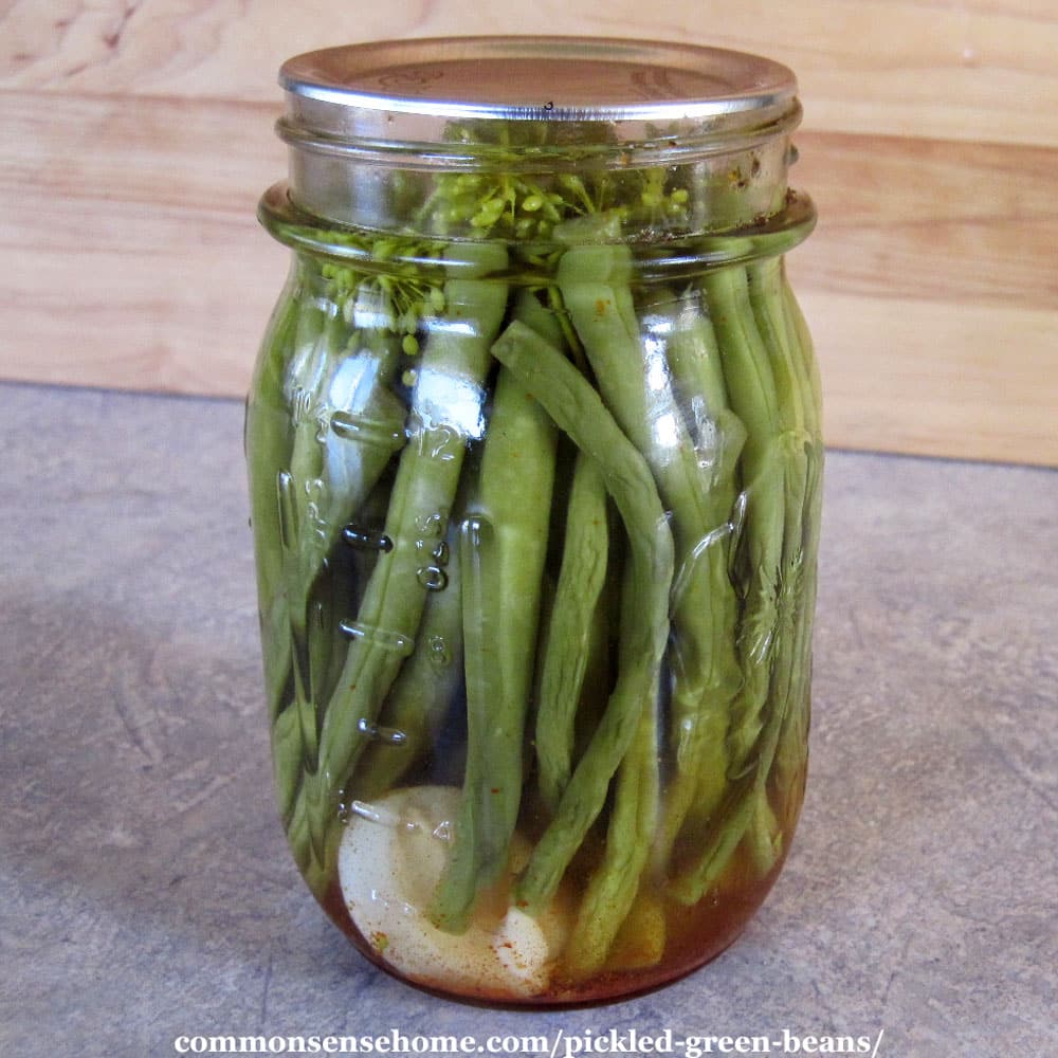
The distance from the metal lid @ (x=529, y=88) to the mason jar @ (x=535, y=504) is 5.6 cm.
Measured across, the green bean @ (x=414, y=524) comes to 0.7 cm.
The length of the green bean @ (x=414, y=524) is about 8.9 cm.
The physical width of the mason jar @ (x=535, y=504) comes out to 7.7 cm.
